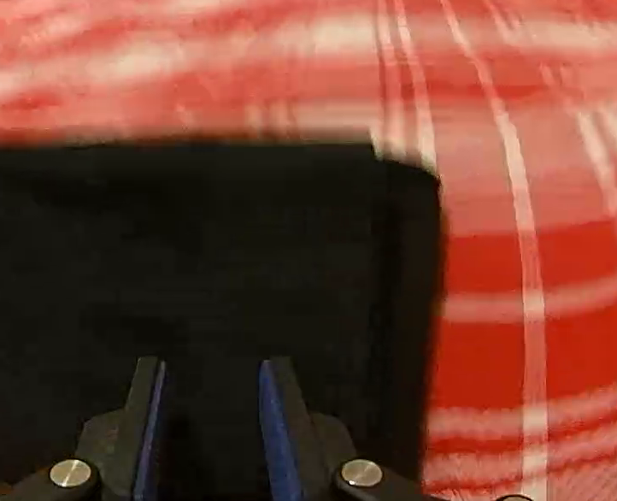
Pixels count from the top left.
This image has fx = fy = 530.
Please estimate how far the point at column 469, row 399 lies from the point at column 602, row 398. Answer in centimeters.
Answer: approx 3.9 cm
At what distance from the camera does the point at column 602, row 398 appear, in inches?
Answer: Depth: 4.9 in.
